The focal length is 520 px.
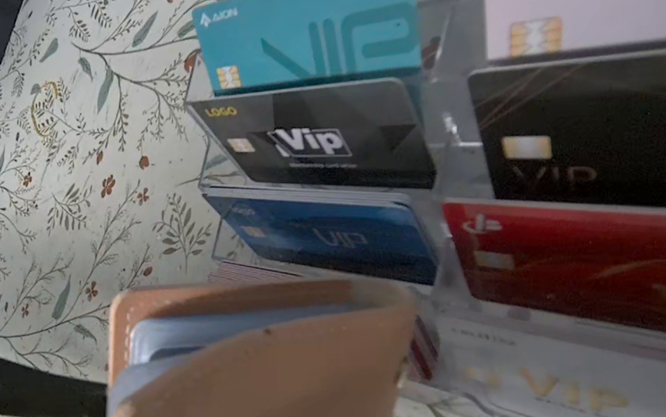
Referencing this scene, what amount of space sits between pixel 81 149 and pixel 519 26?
0.35 meters

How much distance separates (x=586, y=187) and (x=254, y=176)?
0.12 metres

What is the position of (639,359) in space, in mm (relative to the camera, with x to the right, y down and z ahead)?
(76, 39, 169)

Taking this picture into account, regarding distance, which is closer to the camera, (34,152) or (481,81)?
(481,81)

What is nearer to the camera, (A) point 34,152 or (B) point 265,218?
(B) point 265,218

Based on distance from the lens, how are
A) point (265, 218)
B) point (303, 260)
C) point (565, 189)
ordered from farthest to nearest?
point (303, 260), point (265, 218), point (565, 189)

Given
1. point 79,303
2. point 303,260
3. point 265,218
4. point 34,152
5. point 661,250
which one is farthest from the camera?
point 34,152

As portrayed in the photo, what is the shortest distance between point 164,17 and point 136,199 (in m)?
0.14

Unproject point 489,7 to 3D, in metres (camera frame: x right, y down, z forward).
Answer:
(0.037, -0.048, 0.170)

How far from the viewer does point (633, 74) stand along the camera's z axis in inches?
6.08

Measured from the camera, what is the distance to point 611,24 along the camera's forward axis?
0.531 feet

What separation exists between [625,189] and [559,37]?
4.4 cm

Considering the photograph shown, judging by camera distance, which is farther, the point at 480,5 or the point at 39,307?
the point at 39,307

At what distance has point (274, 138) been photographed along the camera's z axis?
21.9 centimetres

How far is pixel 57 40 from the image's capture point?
19.64 inches

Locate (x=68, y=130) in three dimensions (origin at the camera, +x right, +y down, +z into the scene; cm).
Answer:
(-23.2, -7.0, 43.7)

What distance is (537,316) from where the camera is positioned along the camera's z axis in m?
0.19

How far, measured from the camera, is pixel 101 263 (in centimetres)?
35.7

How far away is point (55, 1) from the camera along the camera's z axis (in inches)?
20.82

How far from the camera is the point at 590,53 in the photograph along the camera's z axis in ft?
0.55

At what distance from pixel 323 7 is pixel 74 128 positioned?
0.32 metres

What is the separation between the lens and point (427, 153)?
7.80 inches

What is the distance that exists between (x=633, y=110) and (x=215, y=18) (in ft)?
0.44
